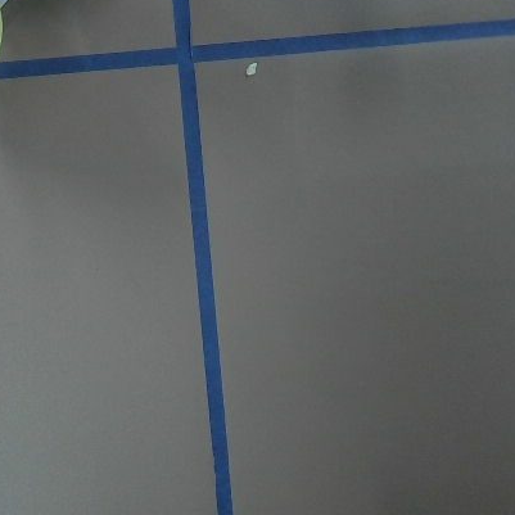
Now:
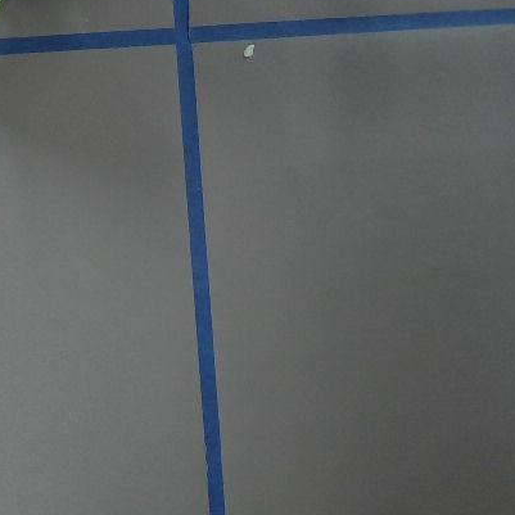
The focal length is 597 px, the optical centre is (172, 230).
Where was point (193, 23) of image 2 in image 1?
[195, 42]
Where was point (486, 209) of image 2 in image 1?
[489, 223]
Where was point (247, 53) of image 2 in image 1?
[249, 71]
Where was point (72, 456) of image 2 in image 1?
[85, 468]
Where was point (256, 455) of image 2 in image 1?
[262, 464]
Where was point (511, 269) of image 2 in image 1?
[514, 280]
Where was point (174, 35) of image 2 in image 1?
[175, 55]
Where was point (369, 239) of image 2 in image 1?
[372, 254]
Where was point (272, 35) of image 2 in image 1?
[275, 52]
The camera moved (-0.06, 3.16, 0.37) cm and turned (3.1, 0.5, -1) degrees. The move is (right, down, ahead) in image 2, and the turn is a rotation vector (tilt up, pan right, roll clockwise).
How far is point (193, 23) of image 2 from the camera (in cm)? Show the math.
Same point in image 1: (195, 42)
Lens distortion: small
Without the rotation = (195, 42) rotated by (-3.1, -0.5, 1) degrees = (192, 77)
Disparity in y = 77 - 23 = 54 px
Pixels from centre = 77 - 230 = -153 px
Depth = (focal length * move down - pixels from centre * move ahead) / disparity = (597 * 3.16 - (-153) * 0.37) / 54 = (1886.52 - (-56.61)) / 54 = 1943.13 / 54 = 36.0 cm
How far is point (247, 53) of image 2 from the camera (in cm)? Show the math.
Same point in image 1: (249, 71)
Lens distortion: small
Without the rotation = (249, 71) rotated by (-3.1, -0.5, 1) degrees = (245, 107)
Disparity in y = 107 - 53 = 54 px
Pixels from centre = 107 - 230 = -123 px
Depth = (focal length * move down - pixels from centre * move ahead) / disparity = (597 * 3.16 - (-123) * 0.37) / 54 = (1886.52 - (-45.51)) / 54 = 1932.03 / 54 = 35.8 cm
